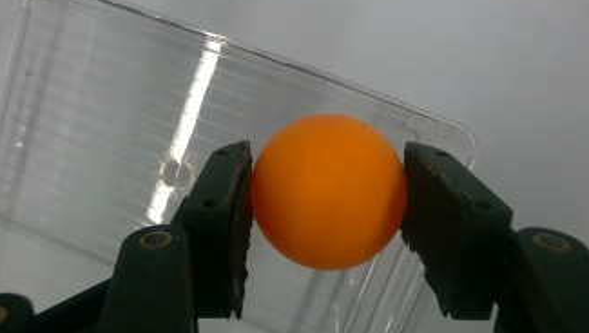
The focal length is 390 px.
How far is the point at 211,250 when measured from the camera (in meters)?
0.071

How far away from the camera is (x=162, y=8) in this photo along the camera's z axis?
23.1 centimetres

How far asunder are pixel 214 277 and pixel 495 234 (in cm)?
5.0

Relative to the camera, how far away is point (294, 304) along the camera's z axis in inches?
9.72

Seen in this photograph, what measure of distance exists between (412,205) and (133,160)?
0.204 metres

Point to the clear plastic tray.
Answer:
[89, 165]

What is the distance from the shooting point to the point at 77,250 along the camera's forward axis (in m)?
0.265

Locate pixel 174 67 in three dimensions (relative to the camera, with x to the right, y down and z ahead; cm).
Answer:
(-7.2, -6.0, 23.4)

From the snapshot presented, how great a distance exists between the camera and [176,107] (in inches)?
9.37

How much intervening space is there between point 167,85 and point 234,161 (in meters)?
0.167

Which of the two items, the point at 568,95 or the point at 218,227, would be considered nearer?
the point at 218,227

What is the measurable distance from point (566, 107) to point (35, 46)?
1.040 ft

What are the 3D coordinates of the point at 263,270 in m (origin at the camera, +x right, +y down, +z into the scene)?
(-0.019, 0.064, 0.247)

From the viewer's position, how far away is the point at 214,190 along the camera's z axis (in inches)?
3.02

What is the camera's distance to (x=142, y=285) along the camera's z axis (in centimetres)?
5.7

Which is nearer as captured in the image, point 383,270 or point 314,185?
point 314,185

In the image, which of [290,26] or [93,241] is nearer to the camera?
[290,26]

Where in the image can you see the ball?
(328,192)

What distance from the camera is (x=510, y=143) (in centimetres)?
21.6
